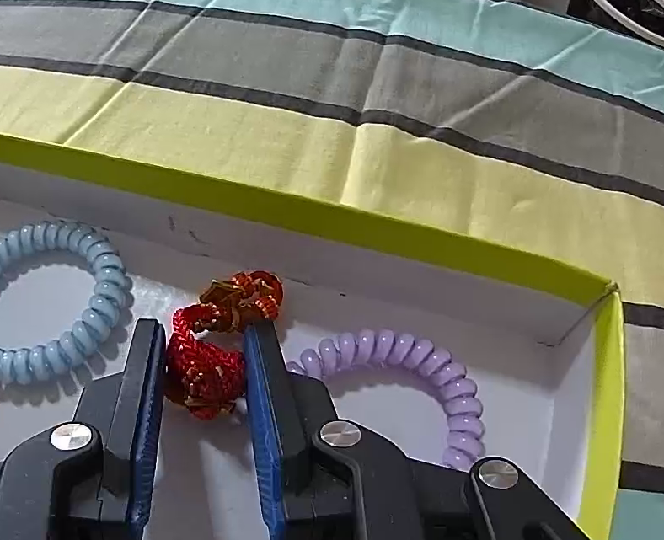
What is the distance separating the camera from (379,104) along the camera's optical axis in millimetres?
186

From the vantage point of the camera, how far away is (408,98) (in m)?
0.188

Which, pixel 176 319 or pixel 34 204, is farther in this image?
pixel 34 204

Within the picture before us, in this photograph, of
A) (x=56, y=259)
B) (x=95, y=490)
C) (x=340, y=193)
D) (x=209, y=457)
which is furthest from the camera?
(x=340, y=193)

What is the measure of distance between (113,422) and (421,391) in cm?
7.8

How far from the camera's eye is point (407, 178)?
170 millimetres

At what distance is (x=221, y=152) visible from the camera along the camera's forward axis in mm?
171

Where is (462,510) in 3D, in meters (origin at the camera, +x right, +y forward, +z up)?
(0.022, 0.074, -0.038)

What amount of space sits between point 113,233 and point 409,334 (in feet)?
0.296

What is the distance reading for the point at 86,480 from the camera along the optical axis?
0.229 feet

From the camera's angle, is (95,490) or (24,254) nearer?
(95,490)

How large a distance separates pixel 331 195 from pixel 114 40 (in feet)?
0.421

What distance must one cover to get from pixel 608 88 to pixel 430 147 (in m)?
0.103

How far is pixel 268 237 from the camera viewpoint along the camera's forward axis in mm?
133

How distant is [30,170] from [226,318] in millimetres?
76

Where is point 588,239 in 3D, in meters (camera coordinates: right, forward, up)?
(0.089, 0.162, 0.007)

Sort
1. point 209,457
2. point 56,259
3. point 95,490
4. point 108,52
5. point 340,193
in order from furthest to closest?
point 108,52, point 340,193, point 56,259, point 209,457, point 95,490

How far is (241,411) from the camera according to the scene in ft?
0.408

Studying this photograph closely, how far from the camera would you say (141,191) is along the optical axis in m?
0.132

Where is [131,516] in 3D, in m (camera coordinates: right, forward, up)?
(-0.027, 0.066, -0.037)

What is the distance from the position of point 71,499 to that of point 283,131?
14.1 cm

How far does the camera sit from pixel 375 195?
16.5 cm

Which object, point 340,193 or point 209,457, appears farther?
point 340,193
